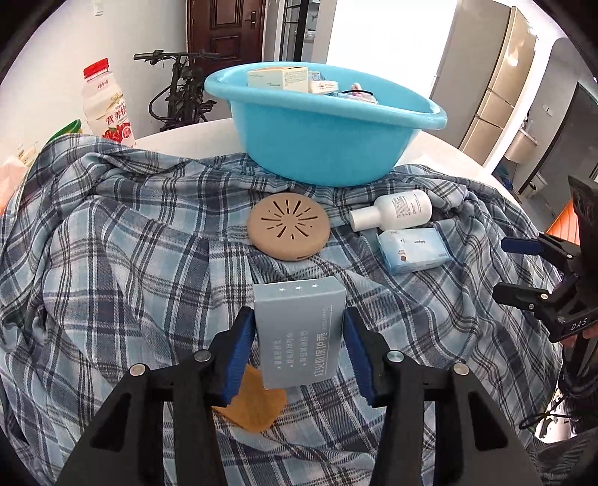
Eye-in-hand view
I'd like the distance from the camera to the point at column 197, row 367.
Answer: I'd say 6.8 centimeters.
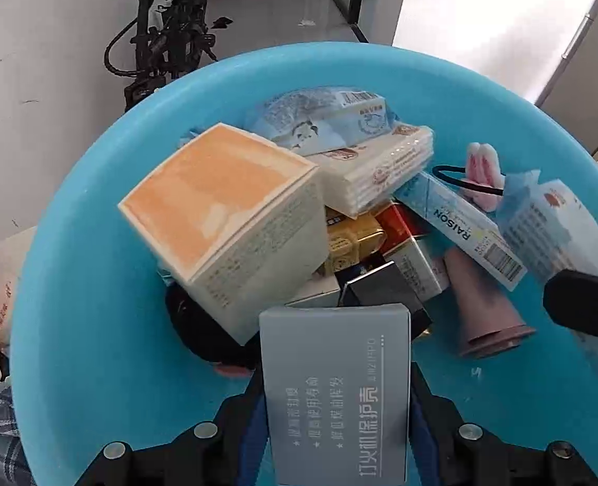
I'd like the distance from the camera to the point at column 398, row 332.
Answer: I'd say 8.9 centimeters.
